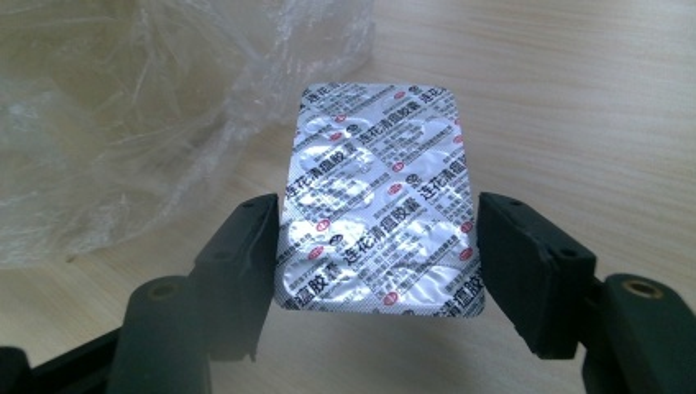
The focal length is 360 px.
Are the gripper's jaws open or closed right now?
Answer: Partly open, around the silver pack
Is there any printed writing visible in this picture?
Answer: Yes, there is dark printed writing on the silver foil.
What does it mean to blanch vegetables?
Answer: Boil briefly, then cool in ice water
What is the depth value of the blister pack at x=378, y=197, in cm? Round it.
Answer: 9
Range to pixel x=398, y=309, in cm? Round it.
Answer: 8
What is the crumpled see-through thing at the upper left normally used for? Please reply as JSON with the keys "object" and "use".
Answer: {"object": "clear plastic bag", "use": "holding or wrapping items"}
